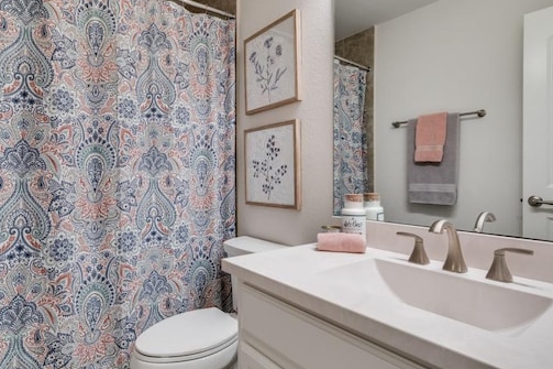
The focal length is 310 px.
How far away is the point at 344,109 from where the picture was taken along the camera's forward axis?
133 cm

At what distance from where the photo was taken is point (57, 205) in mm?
1293

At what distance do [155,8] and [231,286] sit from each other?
1.61 m

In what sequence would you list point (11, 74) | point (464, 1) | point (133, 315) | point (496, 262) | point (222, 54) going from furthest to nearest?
point (222, 54) → point (133, 315) → point (11, 74) → point (464, 1) → point (496, 262)

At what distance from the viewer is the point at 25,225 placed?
1.24 metres

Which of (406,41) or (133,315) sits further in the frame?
(133,315)

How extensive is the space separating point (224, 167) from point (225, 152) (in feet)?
0.31

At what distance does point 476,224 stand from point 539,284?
0.67 feet

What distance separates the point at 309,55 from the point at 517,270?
109cm

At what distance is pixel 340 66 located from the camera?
1326mm

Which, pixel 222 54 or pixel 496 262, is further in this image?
pixel 222 54

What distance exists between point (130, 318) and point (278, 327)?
1.05m

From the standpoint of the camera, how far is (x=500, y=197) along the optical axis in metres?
0.92

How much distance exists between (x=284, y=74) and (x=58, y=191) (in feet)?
3.82

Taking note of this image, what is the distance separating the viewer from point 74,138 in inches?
53.0

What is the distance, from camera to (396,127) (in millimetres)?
1170

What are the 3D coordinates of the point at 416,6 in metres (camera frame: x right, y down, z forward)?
(0.48, -0.62, 1.10)

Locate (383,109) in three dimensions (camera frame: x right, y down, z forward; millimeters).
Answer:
(401, -286, 1202)

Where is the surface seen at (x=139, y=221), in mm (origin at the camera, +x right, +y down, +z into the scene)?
(-705, 190, 1515)

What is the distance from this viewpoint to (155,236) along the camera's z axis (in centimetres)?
157

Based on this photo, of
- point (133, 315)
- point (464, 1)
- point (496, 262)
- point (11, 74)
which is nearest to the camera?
point (496, 262)

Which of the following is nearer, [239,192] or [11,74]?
[11,74]

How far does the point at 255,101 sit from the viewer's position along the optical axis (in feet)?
5.54
